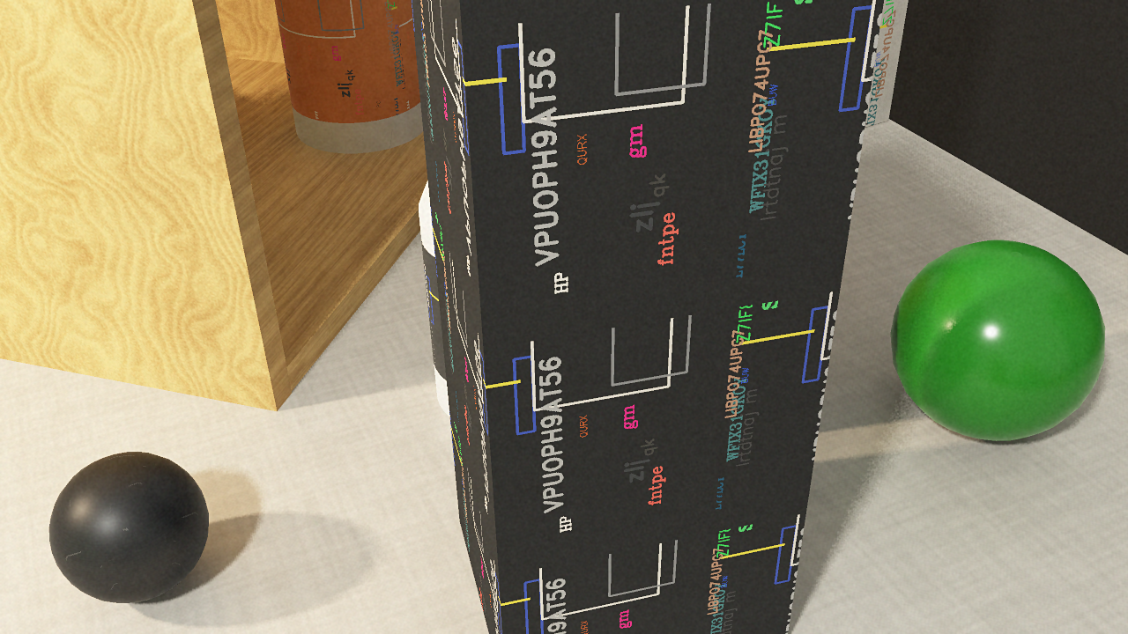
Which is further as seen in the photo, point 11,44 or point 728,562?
point 11,44

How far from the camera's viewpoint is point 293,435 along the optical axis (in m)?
0.357

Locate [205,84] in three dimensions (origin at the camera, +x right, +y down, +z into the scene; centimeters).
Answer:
(-9.8, -6.4, 30.3)

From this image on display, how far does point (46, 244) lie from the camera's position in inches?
13.99

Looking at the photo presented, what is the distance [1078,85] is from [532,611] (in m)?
0.736

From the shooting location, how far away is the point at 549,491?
235 millimetres

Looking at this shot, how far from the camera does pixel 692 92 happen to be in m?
0.191

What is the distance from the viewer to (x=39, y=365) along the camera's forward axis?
390 mm

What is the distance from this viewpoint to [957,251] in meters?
0.337

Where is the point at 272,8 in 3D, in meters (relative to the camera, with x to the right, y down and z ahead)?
(-0.152, -0.162, 0.579)

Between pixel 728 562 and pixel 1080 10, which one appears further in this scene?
pixel 1080 10

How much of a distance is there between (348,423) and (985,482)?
200 mm

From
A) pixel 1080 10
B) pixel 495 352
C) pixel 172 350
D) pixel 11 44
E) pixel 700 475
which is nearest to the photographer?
pixel 495 352

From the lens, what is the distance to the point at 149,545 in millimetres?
280

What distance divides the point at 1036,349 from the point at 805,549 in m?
0.086

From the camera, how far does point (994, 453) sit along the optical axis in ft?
1.133

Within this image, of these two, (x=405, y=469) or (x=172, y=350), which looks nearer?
(x=405, y=469)

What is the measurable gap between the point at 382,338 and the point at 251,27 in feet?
0.878

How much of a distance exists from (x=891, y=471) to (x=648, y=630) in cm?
11.0

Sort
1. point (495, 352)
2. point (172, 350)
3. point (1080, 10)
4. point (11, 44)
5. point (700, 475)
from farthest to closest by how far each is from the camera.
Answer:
point (1080, 10) > point (172, 350) > point (11, 44) > point (700, 475) > point (495, 352)

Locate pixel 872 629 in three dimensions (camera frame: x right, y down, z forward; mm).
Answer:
(81, 82, 290)

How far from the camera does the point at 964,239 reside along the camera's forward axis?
453mm
